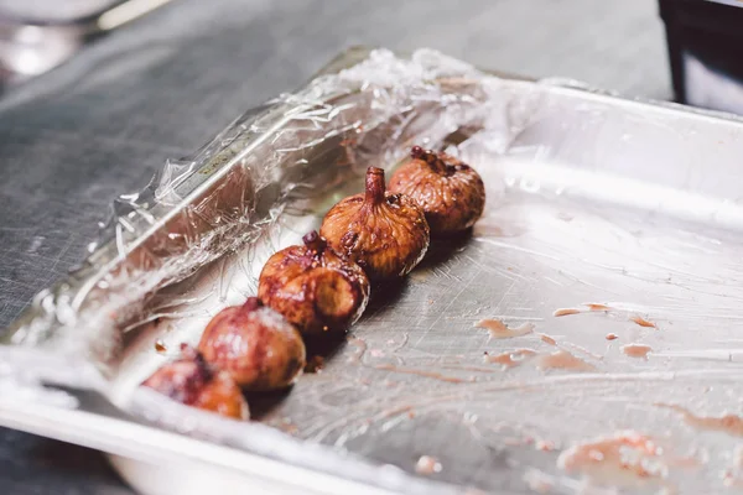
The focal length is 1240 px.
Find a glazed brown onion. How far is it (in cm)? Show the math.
Position in the image: (378, 229)
Edge pixels: (336, 204), (422, 258)
Size in pixels = √((422 − 336)² + (258 − 204)²) = 102 px
Physical size ≈ 4.6 cm
Depth = focal length × physical size ÷ size in pixels = 1240 × 4.6 ÷ 102 = 55.9 cm
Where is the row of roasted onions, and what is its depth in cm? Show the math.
Position in the image: (323, 282)
Edge pixels: (180, 401), (467, 166)
Size in pixels = √((467 − 180)² + (401 − 166)²) = 371 px
Physical size ≈ 15.7 cm
Depth = focal length × physical size ÷ size in pixels = 1240 × 15.7 ÷ 371 = 52.5 cm
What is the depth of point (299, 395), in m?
0.50
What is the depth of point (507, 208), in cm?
63.9
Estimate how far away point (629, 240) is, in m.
0.61
